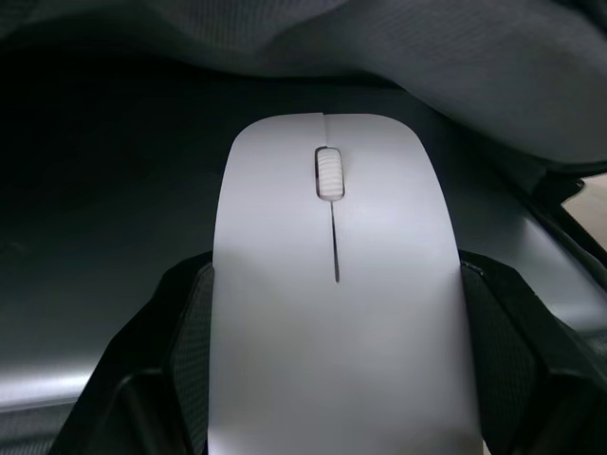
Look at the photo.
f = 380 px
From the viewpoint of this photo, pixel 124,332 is 6.3 cm away.
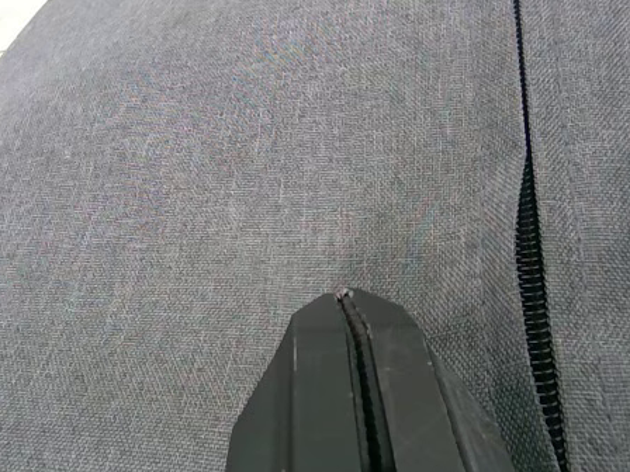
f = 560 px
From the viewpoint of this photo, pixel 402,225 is 10.8 cm away.
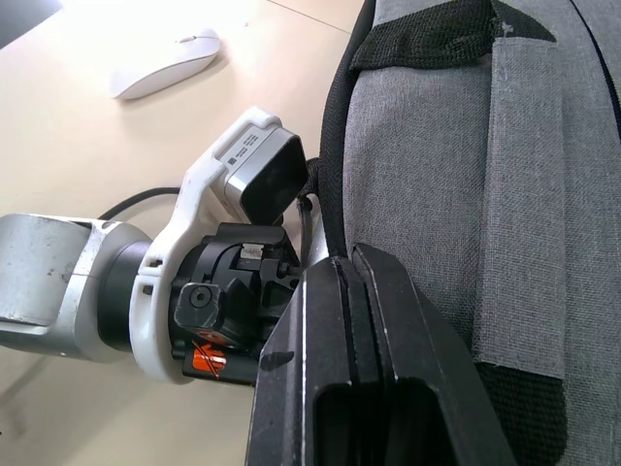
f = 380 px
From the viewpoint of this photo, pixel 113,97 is 35.4 cm away.
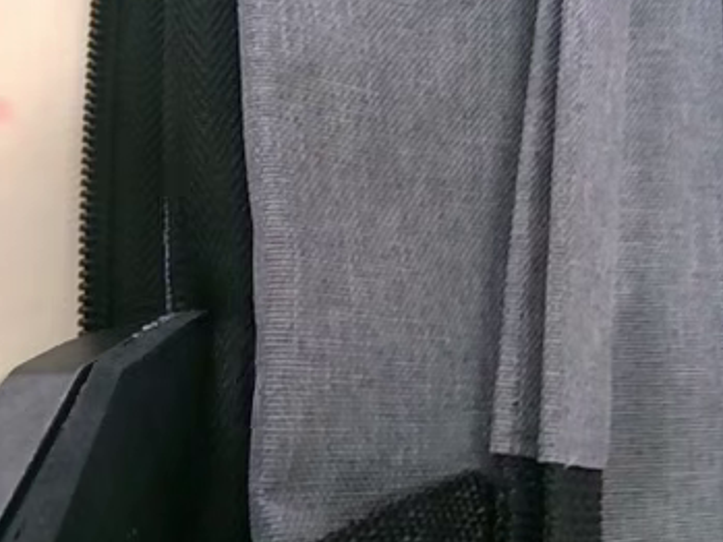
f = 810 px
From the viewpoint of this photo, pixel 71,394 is 7.2 cm away.
